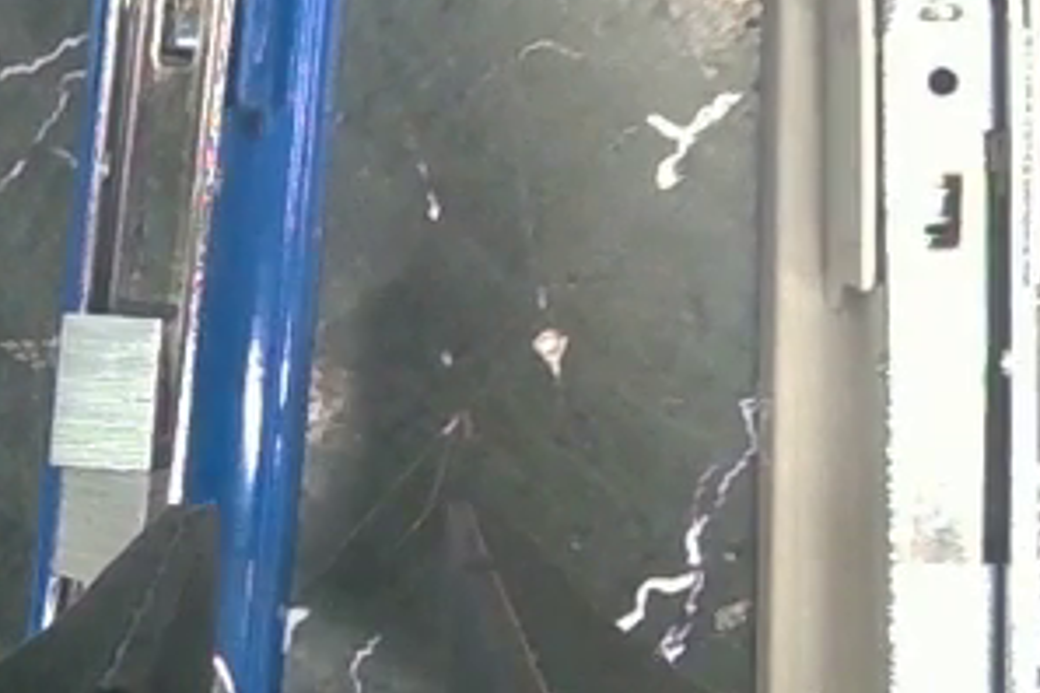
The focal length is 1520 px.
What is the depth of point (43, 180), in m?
0.219
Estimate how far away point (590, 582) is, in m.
0.215
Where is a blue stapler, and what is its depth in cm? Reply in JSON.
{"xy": [187, 313], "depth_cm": 18.6}
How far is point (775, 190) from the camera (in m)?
0.200
